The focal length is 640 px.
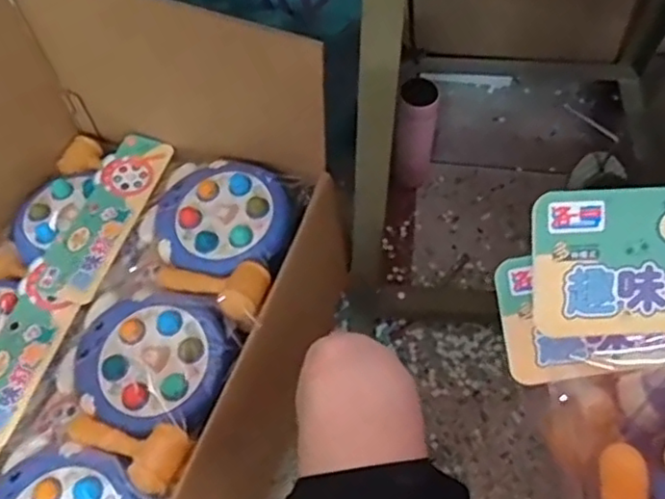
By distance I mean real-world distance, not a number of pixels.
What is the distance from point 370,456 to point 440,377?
1.698ft

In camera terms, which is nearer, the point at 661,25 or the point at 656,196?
the point at 656,196

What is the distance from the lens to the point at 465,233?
109.5cm

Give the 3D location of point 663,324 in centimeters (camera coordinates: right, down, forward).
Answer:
(15.4, 3.5, 29.5)

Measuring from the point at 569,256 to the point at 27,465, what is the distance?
558 mm

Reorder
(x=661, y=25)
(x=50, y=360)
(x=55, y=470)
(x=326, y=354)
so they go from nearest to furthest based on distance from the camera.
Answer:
(x=326, y=354) < (x=55, y=470) < (x=50, y=360) < (x=661, y=25)

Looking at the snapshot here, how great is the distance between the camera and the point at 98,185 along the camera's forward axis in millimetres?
796

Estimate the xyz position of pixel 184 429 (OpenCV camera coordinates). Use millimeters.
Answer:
(-141, 171, 621)

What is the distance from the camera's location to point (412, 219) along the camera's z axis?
3.618ft

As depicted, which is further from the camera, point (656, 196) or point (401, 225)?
point (401, 225)

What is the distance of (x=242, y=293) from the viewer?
663 mm

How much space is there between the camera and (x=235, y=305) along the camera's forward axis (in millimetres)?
662

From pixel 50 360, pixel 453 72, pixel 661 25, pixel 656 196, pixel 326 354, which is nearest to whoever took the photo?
pixel 656 196

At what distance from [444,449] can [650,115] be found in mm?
698

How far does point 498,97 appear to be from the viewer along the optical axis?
48.88 inches

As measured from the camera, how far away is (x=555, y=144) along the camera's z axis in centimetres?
118.0

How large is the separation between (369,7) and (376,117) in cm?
12.5

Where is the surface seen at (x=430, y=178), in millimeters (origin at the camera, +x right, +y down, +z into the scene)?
(176, -127, 1133)

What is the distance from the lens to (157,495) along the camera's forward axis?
595 millimetres

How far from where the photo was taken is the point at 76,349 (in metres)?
0.703

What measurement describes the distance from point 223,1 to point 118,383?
489 millimetres

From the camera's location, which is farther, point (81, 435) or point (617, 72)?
point (617, 72)

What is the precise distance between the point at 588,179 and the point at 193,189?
1.841ft
